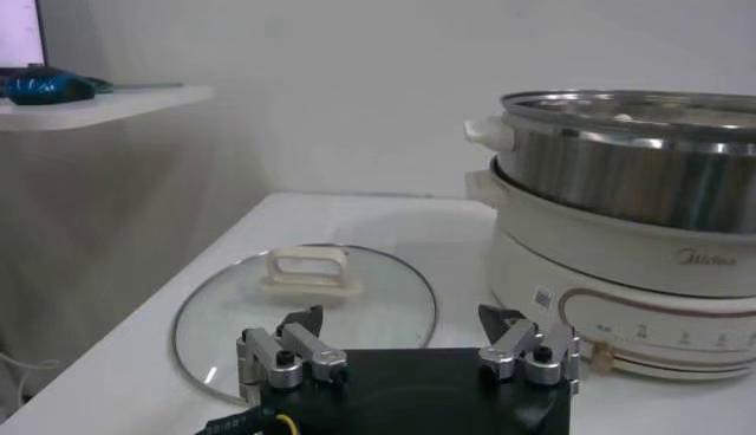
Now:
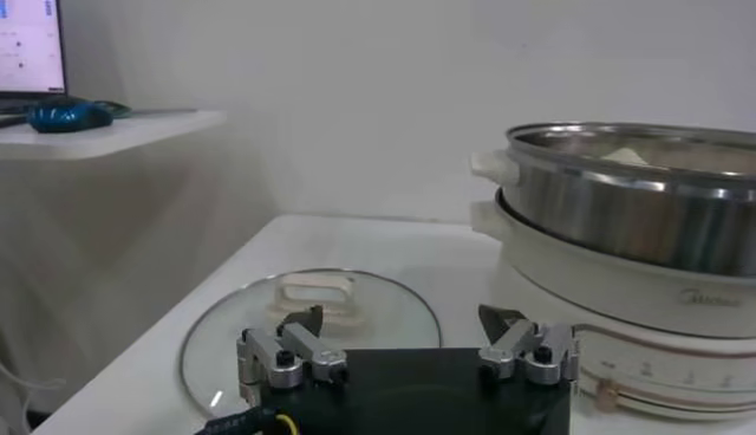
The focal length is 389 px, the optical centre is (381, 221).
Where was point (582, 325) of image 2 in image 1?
[578, 290]
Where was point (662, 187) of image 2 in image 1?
[659, 144]
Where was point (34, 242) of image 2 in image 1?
[23, 226]
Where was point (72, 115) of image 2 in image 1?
[51, 86]
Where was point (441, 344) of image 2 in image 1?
[436, 317]
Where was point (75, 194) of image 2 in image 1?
[62, 175]
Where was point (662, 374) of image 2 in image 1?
[657, 335]
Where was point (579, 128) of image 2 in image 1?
[575, 96]
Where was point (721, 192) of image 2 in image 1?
[720, 146]
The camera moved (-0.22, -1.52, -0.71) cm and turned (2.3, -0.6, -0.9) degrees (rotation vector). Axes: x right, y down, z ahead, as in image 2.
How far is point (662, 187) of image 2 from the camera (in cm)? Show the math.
Match in image 1: (659, 144)
Lens distortion: small
Without the rotation = (659, 144) rotated by (-2.3, 0.6, 0.9) degrees = (664, 164)
Disparity in y = 164 - 187 = -23 px
Pixels from centre = 164 - 221 = -57 px
Depth = (focal length × move down - pixels from centre × move ahead) / disparity = (389 × (-1.52) - (-57) × (-0.71)) / (-23) = (-591.28 - 40.47) / (-23) = -631.75 / (-23) = 27.5 cm
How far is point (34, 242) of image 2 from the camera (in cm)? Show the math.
Match in image 1: (23, 226)
Lens distortion: small
Without the rotation = (23, 226) rotated by (-2.3, 0.6, 0.9) degrees = (30, 236)
Disparity in y = 236 - 242 = -6 px, too small to triangulate
Estimated depth ≈ 89.2 cm
